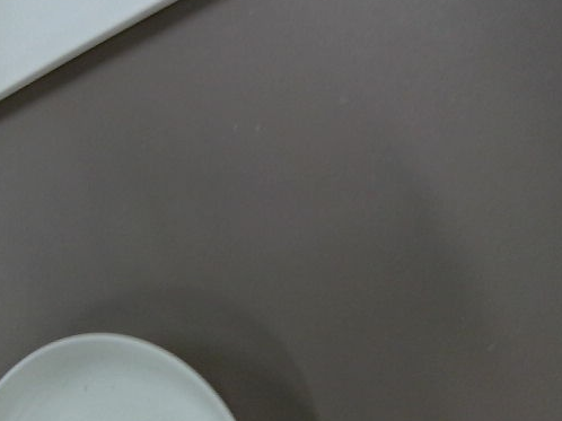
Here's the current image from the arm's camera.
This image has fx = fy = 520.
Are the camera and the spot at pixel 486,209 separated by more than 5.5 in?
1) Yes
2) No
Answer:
1
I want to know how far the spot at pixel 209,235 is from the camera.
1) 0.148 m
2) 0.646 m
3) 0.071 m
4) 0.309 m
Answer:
4
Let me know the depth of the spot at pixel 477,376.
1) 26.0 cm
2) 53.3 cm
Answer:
1
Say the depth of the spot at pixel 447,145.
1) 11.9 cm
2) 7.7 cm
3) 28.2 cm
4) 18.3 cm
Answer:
3
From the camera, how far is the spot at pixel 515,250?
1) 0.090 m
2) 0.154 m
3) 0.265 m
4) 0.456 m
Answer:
3
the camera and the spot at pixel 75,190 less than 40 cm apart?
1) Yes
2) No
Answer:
1
